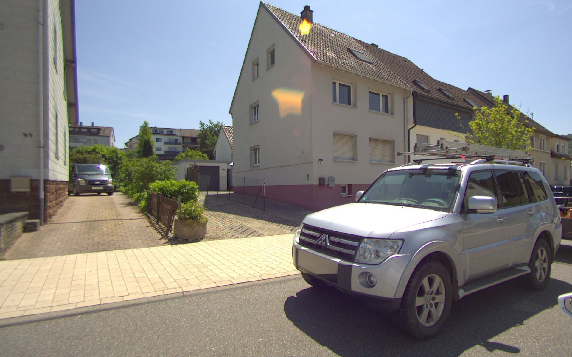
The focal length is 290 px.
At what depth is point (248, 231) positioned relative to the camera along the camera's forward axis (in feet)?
28.6

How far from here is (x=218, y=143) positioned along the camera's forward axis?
3150 centimetres

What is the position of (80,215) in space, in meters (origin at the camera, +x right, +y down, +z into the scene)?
(-6.64, 1.08, 9.38)

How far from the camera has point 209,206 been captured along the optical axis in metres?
12.5

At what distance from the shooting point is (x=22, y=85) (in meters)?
7.95

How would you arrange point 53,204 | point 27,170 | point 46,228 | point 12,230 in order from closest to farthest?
point 12,230, point 46,228, point 27,170, point 53,204

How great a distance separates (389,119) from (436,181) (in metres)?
12.7

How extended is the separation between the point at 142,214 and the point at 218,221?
2679 millimetres

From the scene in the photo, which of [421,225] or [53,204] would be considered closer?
[421,225]

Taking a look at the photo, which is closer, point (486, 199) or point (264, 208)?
point (486, 199)

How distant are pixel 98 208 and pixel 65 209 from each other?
1031mm

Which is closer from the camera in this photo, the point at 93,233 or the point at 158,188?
the point at 93,233

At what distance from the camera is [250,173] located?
19.4 meters

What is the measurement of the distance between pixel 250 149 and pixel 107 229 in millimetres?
12590

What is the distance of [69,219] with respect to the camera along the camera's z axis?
8.72 m

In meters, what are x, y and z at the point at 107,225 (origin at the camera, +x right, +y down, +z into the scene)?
(-4.99, 1.20, 8.11)

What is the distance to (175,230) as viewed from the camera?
24.2 feet

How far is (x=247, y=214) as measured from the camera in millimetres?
11279

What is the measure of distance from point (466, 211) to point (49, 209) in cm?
1090

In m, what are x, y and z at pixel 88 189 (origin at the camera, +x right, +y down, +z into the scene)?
(-11.58, 0.50, 17.04)

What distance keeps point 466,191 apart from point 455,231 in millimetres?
3116

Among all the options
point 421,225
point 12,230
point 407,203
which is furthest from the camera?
point 12,230

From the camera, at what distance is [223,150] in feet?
98.8
